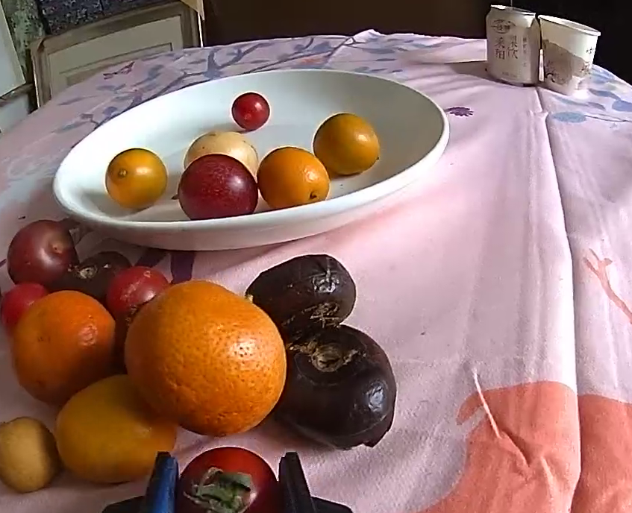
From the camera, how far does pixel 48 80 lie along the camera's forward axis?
1.339 m

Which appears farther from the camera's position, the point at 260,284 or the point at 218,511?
the point at 260,284

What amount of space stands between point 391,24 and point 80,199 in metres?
1.153

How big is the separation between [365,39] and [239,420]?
0.661 m

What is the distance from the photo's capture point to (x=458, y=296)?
0.196 metres

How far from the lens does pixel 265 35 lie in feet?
4.097

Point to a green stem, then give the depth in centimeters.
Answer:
(230,497), 9.5 centimeters

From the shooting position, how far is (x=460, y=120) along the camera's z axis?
372 millimetres

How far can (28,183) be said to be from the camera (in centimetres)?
35.5

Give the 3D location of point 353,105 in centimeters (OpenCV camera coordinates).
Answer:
(3.3, -12.1, 35.6)

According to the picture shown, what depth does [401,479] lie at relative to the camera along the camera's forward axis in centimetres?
12.8

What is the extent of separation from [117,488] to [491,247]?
200 mm

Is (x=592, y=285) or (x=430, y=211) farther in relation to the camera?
(x=430, y=211)

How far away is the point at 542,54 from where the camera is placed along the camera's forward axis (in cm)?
46.1

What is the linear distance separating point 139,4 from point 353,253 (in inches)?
60.05

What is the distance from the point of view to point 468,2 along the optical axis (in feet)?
3.525

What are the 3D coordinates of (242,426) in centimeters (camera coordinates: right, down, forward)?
(-2.0, 4.6, 11.9)
